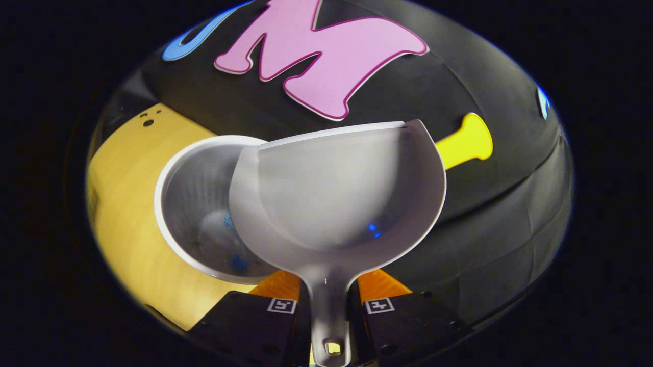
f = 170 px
### Do you have the dustpan in sight?
Yes.

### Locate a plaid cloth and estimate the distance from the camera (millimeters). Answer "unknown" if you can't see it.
unknown

### Depth to the surface at (291, 170), please.
158 mm.

### how far away is the surface at (382, 226) from the surface at (329, 218)
47 mm.

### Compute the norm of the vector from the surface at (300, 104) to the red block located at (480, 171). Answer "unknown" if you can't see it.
unknown

